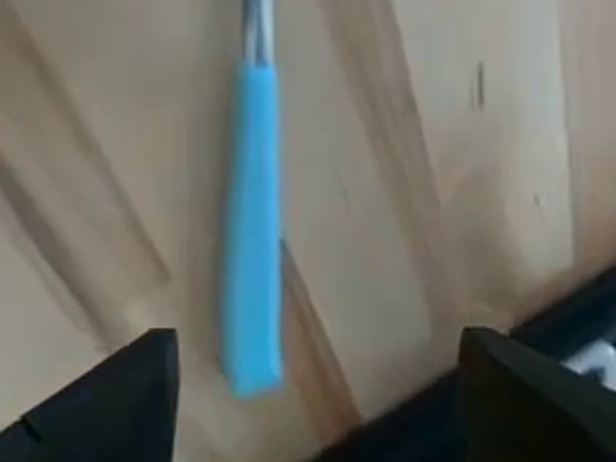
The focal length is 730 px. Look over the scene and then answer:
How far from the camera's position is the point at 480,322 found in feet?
0.764

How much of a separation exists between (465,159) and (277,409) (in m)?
0.088

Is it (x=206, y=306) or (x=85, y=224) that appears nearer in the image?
(x=85, y=224)

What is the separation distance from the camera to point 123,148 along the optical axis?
14.8 cm

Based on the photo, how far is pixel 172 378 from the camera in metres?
0.094

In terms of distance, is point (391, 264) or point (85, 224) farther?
point (391, 264)

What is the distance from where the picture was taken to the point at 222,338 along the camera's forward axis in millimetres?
184

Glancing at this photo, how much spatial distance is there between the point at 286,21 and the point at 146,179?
4.4 cm

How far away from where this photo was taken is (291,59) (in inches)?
6.13

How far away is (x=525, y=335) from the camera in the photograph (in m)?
0.239

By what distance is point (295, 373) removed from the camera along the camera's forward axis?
0.676 ft

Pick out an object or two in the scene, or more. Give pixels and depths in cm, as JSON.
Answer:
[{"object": "blue-handled spoon", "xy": [255, 226], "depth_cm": 16.7}]

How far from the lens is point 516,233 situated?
0.719 ft

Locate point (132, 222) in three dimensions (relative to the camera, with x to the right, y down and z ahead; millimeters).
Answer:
(-38, -2, 157)

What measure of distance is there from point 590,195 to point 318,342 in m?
0.096

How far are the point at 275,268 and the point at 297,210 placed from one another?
1.5cm

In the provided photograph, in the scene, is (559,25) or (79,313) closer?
(79,313)

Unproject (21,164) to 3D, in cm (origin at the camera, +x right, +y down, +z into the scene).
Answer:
(-5.6, -1.3, 13.9)
